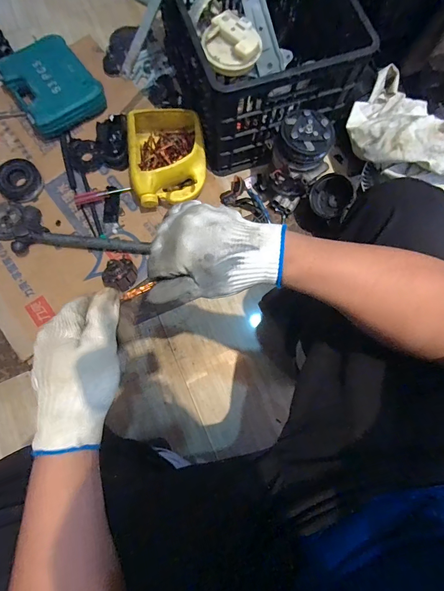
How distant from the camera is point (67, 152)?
0.87 metres

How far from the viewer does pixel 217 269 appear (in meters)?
0.29

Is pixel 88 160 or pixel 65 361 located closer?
pixel 65 361

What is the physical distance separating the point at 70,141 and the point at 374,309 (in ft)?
2.95

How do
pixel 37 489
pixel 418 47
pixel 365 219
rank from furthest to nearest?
pixel 418 47 > pixel 365 219 > pixel 37 489

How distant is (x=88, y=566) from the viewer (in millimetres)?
256

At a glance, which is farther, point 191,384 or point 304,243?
point 191,384

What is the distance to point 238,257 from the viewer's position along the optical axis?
29.4cm

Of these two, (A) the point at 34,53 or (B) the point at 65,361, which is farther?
(A) the point at 34,53

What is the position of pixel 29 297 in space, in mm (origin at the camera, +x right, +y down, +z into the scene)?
(-457, 4, 781)

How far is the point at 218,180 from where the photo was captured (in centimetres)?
87.1

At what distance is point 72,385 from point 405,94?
1.00 metres

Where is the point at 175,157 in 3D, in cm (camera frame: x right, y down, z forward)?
(-11.9, -35.4, 84.4)

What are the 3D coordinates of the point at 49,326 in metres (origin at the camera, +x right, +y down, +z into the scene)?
(-0.146, 0.026, 0.280)

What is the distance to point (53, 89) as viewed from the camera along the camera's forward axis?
855mm

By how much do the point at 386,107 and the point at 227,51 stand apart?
16.70 inches

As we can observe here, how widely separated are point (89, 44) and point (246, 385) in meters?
1.07

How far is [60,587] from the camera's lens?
24.2 cm

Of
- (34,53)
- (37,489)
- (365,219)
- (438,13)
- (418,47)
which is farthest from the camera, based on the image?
(34,53)

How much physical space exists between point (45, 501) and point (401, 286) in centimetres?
34.3

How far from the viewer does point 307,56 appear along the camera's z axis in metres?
0.88

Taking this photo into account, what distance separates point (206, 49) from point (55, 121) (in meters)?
0.45

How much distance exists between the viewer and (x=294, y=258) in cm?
30.0
